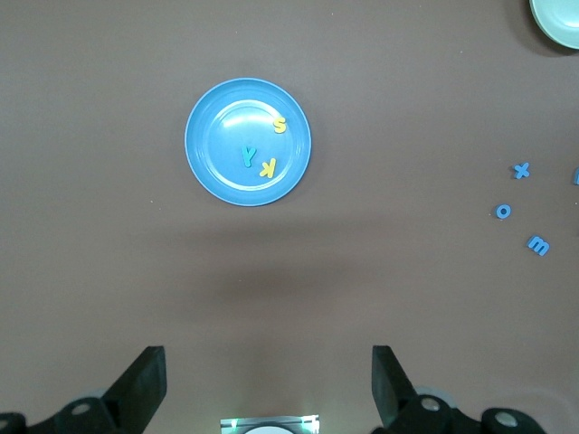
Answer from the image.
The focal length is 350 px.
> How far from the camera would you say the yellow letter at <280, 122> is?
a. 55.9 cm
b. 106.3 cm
a. 55.9 cm
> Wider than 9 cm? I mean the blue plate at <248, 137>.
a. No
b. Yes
b. Yes
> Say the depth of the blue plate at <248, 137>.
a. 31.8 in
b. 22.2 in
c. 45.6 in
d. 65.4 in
b. 22.2 in
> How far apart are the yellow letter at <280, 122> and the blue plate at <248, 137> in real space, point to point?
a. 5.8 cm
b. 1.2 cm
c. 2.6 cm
a. 5.8 cm
